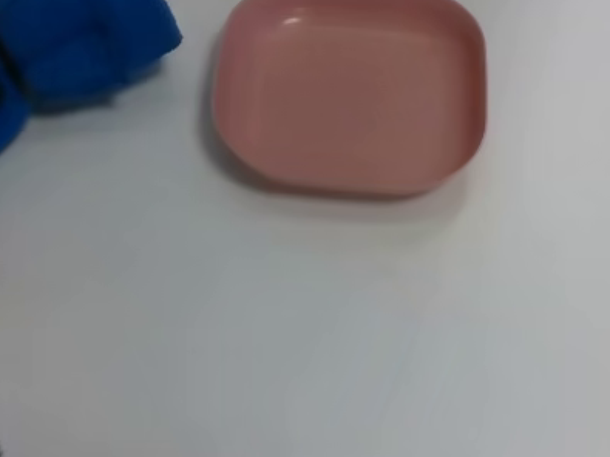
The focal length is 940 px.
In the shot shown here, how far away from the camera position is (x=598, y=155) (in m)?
0.50

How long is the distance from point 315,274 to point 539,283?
0.11 metres

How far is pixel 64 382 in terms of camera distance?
407 millimetres

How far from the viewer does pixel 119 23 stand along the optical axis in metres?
0.46

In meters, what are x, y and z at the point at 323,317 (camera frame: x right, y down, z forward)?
(0.008, 0.041, 0.430)

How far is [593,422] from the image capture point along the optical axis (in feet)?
1.33

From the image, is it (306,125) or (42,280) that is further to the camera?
(306,125)

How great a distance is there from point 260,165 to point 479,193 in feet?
0.37

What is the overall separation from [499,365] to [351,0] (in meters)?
0.23

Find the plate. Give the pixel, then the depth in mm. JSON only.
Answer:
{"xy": [348, 85], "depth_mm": 515}

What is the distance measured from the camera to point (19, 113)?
480 mm

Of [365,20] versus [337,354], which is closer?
[337,354]

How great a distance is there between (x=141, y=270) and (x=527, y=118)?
0.734 feet

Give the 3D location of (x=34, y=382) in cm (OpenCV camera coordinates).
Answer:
(-11.2, 6.4, 40.7)

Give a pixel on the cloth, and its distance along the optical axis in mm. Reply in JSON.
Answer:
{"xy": [65, 30], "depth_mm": 457}

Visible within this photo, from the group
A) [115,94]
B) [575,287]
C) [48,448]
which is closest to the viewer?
[48,448]

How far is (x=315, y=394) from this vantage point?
40.7 centimetres

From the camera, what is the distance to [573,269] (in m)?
0.45

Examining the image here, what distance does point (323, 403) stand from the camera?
15.95 inches
